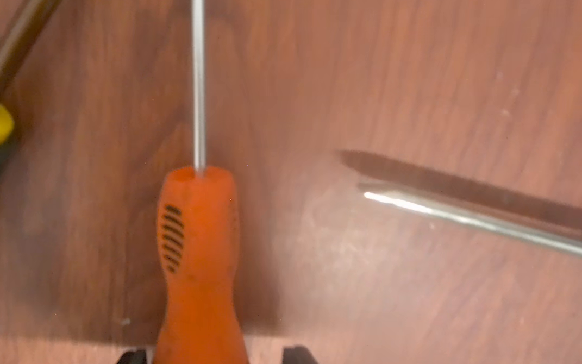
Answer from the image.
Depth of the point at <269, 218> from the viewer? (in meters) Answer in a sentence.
The distance from the camera to the point at <269, 218> is 0.096 meters.

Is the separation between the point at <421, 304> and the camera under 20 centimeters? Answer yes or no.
yes

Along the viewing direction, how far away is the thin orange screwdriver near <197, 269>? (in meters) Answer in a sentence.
The thin orange screwdriver near <197, 269> appears at a camera distance of 0.075 meters.

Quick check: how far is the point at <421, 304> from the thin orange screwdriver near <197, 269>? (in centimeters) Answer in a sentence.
Measured in 3D, the distance from the point at <421, 304> to the thin orange screwdriver near <197, 269> is 7.2 centimeters.

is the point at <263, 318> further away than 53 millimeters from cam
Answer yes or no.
yes

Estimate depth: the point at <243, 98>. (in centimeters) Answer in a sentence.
In camera coordinates, the point at <243, 98> has a depth of 8.3 centimeters.

